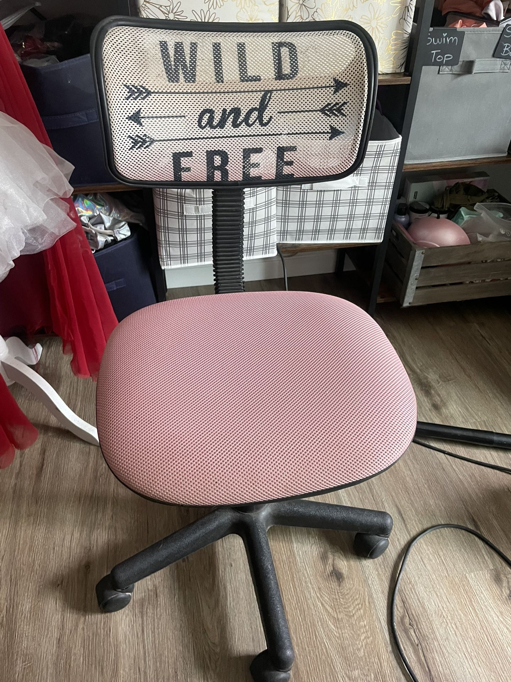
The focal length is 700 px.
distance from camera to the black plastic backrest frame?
Approximately 1.05 m
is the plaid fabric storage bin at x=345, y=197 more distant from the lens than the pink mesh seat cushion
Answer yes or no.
Yes
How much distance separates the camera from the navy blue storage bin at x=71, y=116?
Approximately 1.34 m
